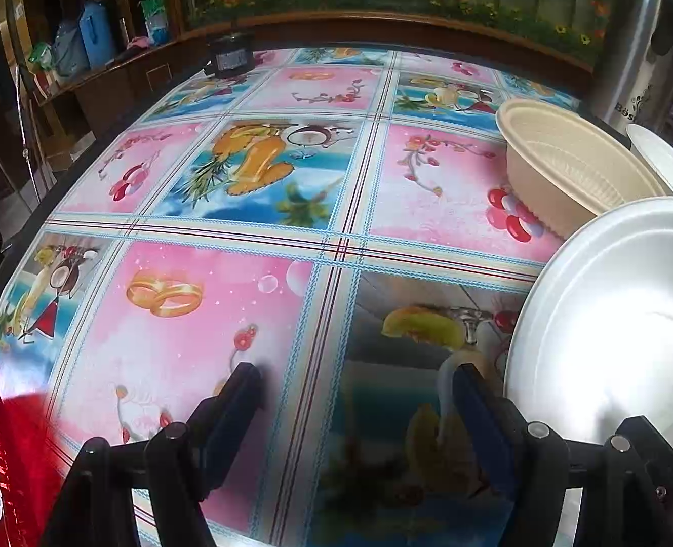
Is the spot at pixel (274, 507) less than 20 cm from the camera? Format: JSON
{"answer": true}
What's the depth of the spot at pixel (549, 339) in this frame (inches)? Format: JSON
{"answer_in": 3.6}
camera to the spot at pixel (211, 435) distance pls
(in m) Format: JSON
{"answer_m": 0.072}
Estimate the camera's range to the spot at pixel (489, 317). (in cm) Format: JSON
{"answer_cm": 12.7}
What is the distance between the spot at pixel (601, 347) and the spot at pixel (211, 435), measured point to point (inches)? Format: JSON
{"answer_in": 5.8}
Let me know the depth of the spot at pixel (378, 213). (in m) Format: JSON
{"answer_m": 0.167}
